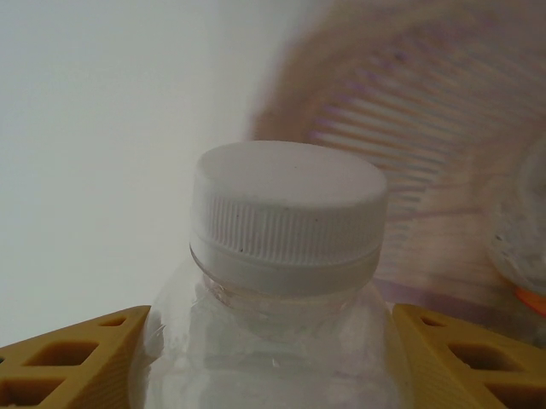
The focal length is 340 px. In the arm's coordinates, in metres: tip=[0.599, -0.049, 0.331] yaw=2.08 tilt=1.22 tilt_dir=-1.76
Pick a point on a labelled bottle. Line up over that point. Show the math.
Labelled bottle: pixel (274, 319)
Where the gripper would land: (273, 323)
Offset right in the picture ≈ 0.011 m
Offset up in the picture ≈ 0.003 m
Picture right, in the arm's axes = (cos(yaw), sin(yaw)) = (cos(2.08), sin(2.08)) = (-0.487, 0.873)
Picture up, in the arm's axes = (-sin(yaw), cos(yaw)) = (-0.873, -0.487)
Move = offset right × picture right + offset up × picture up = 0.011 × (-0.487, 0.873) + 0.003 × (-0.873, -0.487) = (-0.008, 0.008) m
Target = tip + move = (0.599, -0.049) + (-0.008, 0.008) = (0.591, -0.041) m
Distance to move = √((-0.008)² + 0.008²) = 0.011 m
Lined up before moving (within 0.02 m)? 0.011 < 0.02, so yes
